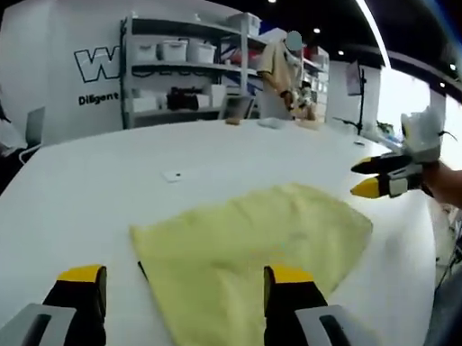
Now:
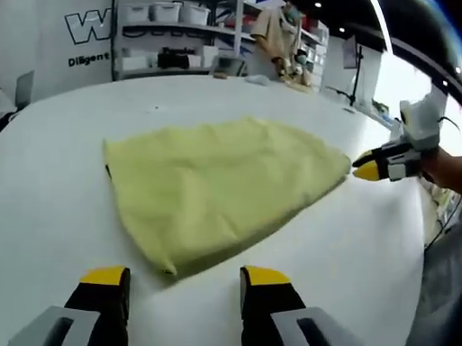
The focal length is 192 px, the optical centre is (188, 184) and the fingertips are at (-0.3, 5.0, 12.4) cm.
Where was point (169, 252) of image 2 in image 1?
out of view
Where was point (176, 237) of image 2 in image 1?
out of view
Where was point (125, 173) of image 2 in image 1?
[163, 277]
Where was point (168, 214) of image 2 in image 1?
[217, 332]
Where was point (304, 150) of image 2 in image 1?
[331, 219]
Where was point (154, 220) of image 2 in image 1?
[204, 336]
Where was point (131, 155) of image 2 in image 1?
[164, 251]
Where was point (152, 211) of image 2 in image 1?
[201, 327]
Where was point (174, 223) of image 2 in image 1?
[223, 338]
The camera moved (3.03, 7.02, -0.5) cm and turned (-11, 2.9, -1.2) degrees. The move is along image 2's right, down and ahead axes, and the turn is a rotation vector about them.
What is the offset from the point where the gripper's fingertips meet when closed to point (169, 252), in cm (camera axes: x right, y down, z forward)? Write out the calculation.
Same point in image 1: out of view, so can't triangulate
Depth by eye: about 12.2 cm
Right of the camera: about -1.2 cm
Down from the camera: about 4.5 cm
From the fingertips = (right, down, depth) - fingertips = (-1.2, 4.5, 12.2) - (-0.3, 5.0, 12.4) = (-0.9, -0.5, -0.2) cm
Would the fingertips close on that exact spot? yes
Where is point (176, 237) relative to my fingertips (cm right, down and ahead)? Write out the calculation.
Same point in image 1: out of view, so can't triangulate
Depth by eye: about 13.4 cm
Right of the camera = (x - centre x) * depth / focal length = (176 - 188) * 13.4 / 192 = -0.8 cm
Down from the camera = (y - centre y) * depth / focal length = (237 - 184) * 13.4 / 192 = 3.7 cm
From the fingertips = (right, down, depth) - fingertips = (-0.8, 3.7, 13.4) - (-0.3, 5.0, 12.4) = (-0.5, -1.3, 1.0) cm
Would the fingertips close on that exact spot? maybe
